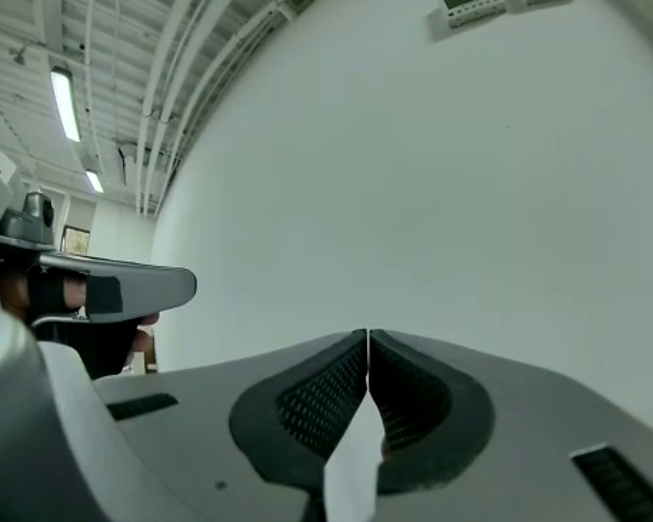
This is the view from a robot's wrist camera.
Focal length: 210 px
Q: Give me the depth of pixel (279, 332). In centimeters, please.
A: Pixel (279, 332) has a depth from the camera of 32.9 centimeters.
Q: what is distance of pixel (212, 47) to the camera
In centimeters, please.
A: The depth of pixel (212, 47) is 111.6 centimeters.
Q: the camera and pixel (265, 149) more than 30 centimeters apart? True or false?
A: True.
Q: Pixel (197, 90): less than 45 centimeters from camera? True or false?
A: False.
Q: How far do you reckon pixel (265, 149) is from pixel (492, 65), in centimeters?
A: Straight-line distance, pixel (265, 149) to pixel (492, 65): 47.1 centimeters.
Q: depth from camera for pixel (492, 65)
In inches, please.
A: Pixel (492, 65) has a depth from the camera of 5.1 inches.
